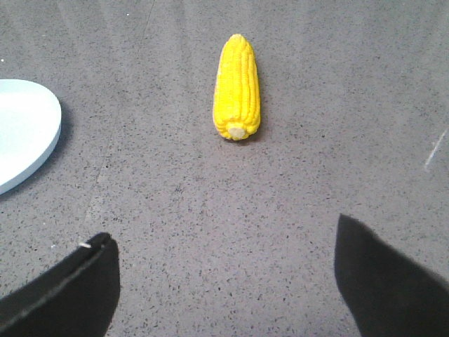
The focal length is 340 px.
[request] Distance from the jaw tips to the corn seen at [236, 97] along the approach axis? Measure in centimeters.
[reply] 26.4 centimeters ahead.
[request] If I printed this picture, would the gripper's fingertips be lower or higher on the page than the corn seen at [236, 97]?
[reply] The gripper's fingertips are lower in the picture.
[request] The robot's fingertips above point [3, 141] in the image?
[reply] No.
